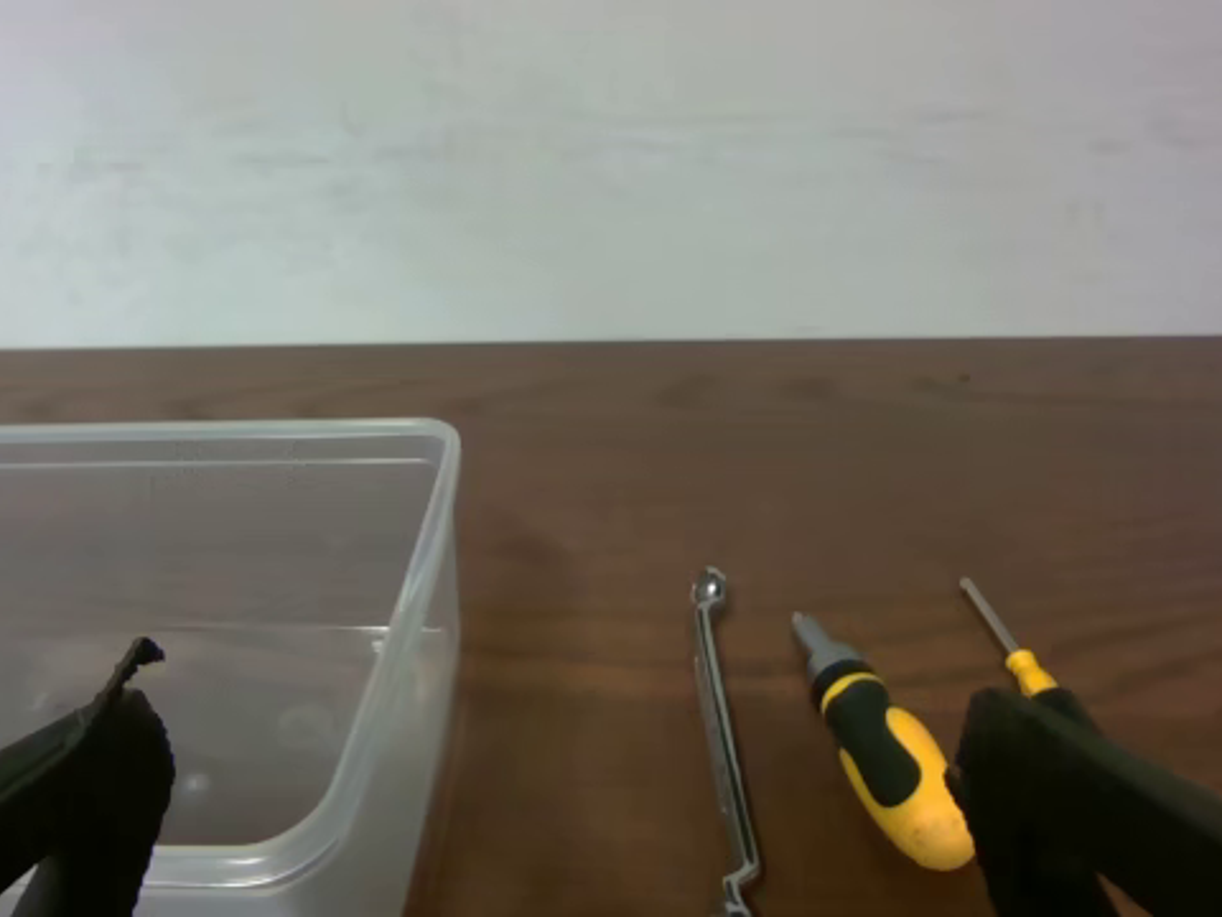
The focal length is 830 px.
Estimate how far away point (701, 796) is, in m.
0.280
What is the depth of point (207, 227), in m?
0.598
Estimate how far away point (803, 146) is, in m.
0.523
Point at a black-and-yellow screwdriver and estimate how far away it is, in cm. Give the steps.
Position in the image: (894, 762)
Edge pixels: (842, 758), (917, 721)
Size in pixels = √((917 − 842)² + (758 − 721)²) = 84 px
Real size ≈ 2.7 cm
Distance from the camera = focal length × real size ÷ size in pixels = 830 × 2.7 ÷ 84 = 26.7 cm
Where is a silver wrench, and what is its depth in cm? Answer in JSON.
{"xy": [711, 582], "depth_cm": 37.3}
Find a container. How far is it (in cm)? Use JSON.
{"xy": [11, 546], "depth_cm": 34.7}
